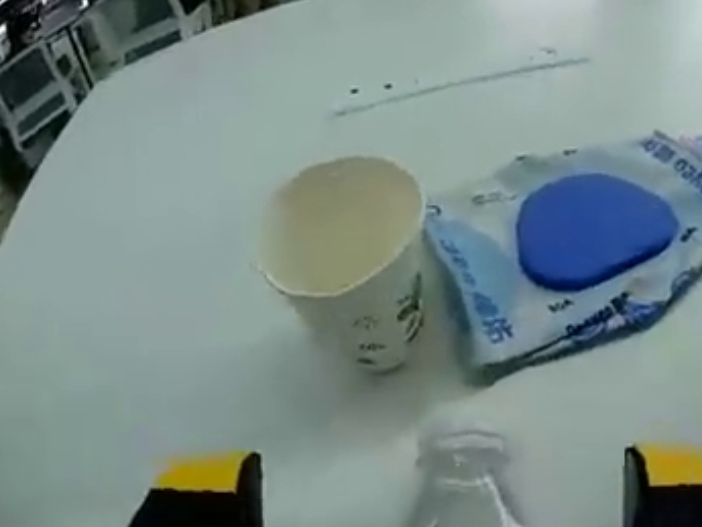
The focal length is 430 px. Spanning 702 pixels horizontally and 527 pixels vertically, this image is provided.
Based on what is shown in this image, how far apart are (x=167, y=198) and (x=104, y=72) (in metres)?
3.503

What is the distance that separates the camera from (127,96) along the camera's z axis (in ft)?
2.030

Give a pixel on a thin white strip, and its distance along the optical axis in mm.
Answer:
(460, 82), 380 mm

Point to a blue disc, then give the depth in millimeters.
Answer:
(593, 241), 205 millimeters

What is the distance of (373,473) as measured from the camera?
16.9cm

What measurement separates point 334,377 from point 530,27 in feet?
1.677

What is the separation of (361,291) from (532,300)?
0.101 meters

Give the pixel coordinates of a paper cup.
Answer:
[348,247]

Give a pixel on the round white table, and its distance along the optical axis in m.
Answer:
(186, 393), 0.218 m

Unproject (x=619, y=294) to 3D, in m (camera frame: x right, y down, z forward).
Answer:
(0.132, 0.015, 0.183)

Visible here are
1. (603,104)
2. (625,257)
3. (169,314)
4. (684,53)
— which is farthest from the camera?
(684,53)

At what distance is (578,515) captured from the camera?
13.2 centimetres

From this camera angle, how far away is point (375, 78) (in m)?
0.419

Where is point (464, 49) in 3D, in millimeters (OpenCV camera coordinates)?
(121, -247, 438)

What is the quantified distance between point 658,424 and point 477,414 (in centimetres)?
8.5

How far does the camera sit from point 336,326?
157 mm

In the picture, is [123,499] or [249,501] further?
[123,499]

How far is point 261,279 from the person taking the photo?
0.259 metres

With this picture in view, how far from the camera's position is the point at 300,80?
1.496ft

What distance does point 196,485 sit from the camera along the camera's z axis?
0.088 m

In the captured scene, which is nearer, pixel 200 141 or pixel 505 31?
pixel 200 141
